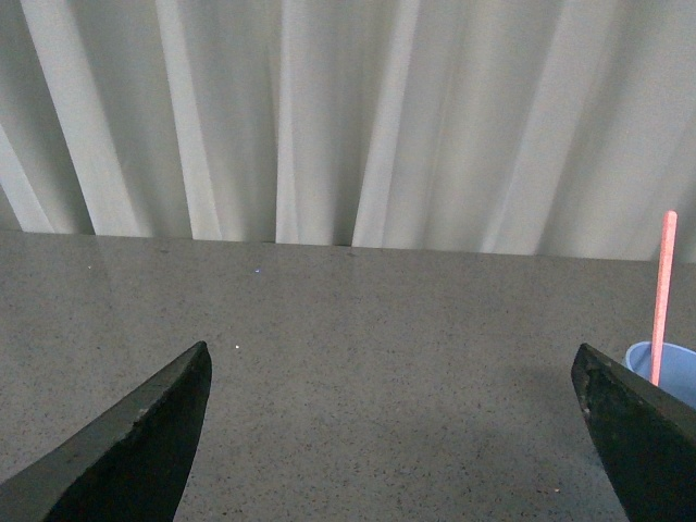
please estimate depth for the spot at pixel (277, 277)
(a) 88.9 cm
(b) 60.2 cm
(b) 60.2 cm
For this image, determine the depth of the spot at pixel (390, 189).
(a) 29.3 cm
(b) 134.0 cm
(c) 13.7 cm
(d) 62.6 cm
(d) 62.6 cm
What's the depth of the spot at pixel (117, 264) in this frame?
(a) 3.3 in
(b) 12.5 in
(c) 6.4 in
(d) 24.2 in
(d) 24.2 in
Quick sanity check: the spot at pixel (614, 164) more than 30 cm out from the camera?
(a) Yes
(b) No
(a) Yes
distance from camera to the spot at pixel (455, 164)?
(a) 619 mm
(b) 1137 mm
(a) 619 mm
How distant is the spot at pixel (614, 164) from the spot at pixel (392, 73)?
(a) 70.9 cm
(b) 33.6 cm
(b) 33.6 cm
